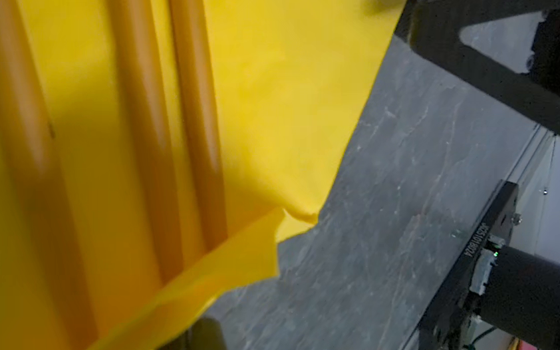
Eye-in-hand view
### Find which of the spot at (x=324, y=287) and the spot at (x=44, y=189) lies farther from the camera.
the spot at (x=324, y=287)

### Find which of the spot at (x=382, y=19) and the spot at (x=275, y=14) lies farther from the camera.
the spot at (x=382, y=19)

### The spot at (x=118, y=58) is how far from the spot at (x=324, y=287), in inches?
5.9 in

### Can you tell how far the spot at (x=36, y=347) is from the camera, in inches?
3.8 in

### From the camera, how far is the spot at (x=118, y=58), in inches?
3.6 in

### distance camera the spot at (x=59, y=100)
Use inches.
3.2 in

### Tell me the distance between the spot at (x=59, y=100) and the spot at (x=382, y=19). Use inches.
5.4 in

